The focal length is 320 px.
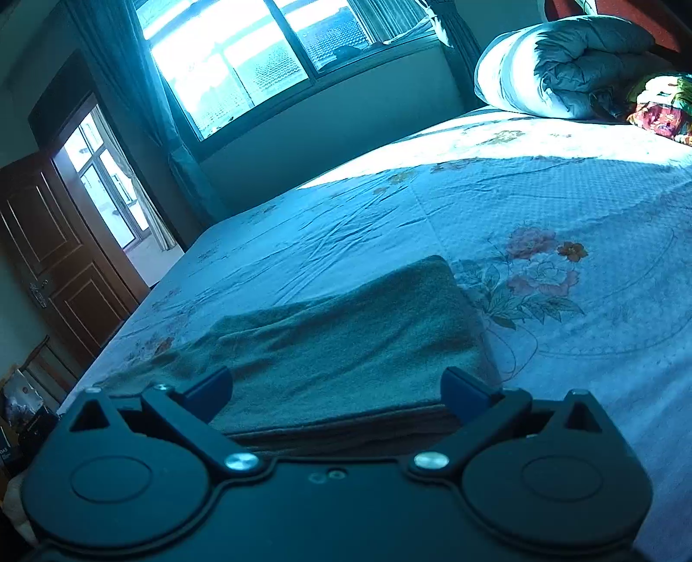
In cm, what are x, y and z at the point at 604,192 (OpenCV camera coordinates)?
(32.3, -12.6, 27.8)

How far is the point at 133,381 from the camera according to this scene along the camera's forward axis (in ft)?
1.416

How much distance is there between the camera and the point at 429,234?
40.4 cm

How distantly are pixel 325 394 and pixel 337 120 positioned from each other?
65.71 inches

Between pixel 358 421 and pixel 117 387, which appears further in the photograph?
pixel 117 387

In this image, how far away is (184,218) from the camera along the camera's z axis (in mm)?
1819

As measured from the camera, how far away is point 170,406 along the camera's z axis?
0.075 metres

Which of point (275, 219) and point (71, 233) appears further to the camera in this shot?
point (71, 233)

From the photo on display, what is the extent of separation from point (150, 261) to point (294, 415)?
417.6cm

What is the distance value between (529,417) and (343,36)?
2467 mm

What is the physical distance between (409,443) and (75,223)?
2723 mm

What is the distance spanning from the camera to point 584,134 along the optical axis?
1.445ft

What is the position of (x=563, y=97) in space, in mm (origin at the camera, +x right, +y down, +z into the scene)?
(508, -448, 492)

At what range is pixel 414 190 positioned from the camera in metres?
0.556

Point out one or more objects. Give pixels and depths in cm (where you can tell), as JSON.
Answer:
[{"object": "grey-green pants", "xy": [346, 342], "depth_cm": 28.5}, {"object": "wooden door", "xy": [56, 260]}, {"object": "bed sheet", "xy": [562, 208], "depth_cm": 29.6}, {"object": "window", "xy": [242, 56]}, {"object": "rolled duvet", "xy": [562, 65], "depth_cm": 46.5}]

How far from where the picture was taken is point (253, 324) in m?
0.394

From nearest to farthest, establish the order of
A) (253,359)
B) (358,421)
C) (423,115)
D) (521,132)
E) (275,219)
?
1. (358,421)
2. (253,359)
3. (521,132)
4. (275,219)
5. (423,115)

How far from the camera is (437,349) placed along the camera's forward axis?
0.226m
